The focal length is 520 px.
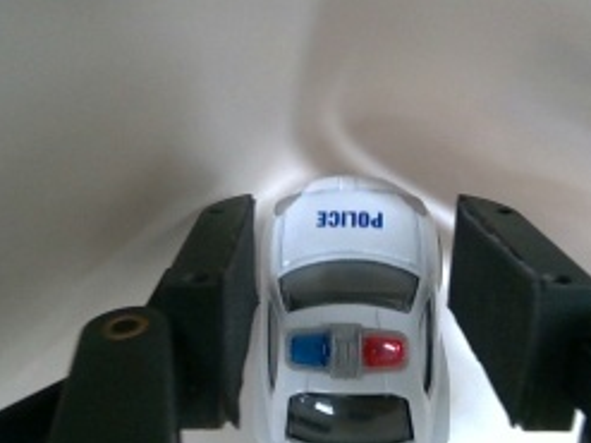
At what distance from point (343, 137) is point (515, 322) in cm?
7.5

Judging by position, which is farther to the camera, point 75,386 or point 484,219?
point 484,219

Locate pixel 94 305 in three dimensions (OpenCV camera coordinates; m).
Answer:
(-0.058, 0.024, 0.151)

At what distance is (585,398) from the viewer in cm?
7.0

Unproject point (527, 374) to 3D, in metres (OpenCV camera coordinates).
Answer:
(0.033, 0.022, 0.073)

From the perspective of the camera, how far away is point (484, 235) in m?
0.087

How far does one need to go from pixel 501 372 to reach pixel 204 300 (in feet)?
0.155

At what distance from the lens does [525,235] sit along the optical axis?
0.276 feet

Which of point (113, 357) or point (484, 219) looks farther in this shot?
point (484, 219)

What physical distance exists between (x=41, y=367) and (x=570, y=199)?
0.491 feet

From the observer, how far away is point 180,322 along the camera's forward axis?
7.3cm

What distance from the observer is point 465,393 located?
0.124 meters

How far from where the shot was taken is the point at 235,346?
79 millimetres

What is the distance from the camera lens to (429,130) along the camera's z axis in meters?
0.134

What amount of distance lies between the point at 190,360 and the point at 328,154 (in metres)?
0.079

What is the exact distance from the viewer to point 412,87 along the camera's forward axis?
13.2cm
